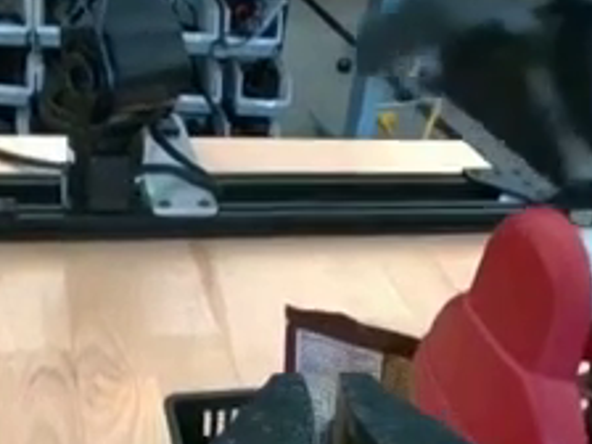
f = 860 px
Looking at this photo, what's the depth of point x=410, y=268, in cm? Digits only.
66.0

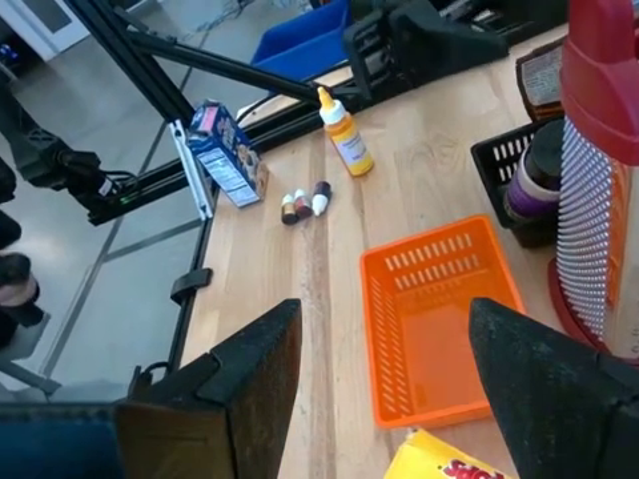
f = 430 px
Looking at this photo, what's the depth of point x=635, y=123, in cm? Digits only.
15.9

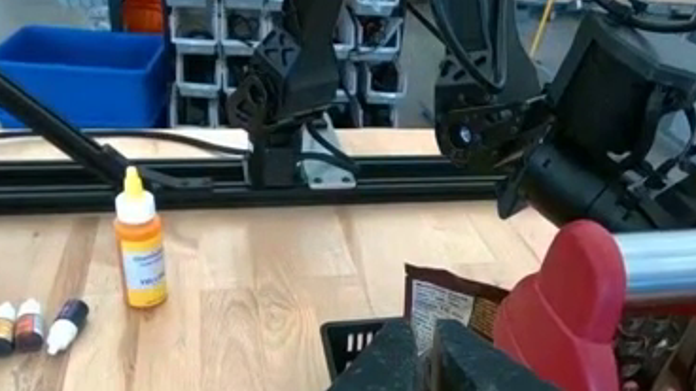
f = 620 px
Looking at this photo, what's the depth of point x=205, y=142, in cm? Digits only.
72.8

